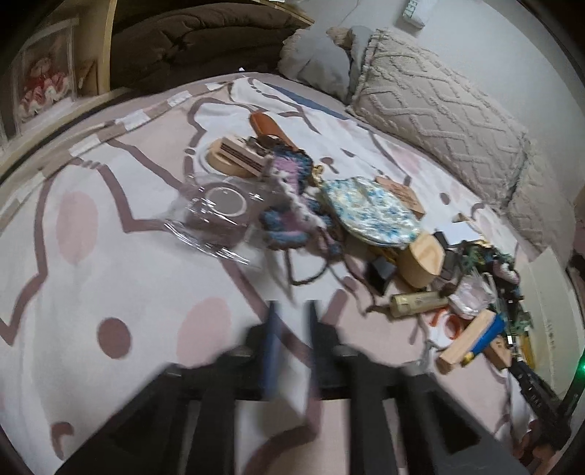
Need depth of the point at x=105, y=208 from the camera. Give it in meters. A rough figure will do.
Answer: 0.13 m.
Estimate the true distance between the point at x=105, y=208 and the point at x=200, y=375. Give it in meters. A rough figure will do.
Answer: 0.15 m.
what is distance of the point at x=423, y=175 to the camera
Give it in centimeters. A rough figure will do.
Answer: 35 cm.
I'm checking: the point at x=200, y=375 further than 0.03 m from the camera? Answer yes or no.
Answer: Yes.
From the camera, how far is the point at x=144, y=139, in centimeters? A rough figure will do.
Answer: 19 cm.
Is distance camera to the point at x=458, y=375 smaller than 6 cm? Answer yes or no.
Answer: No.
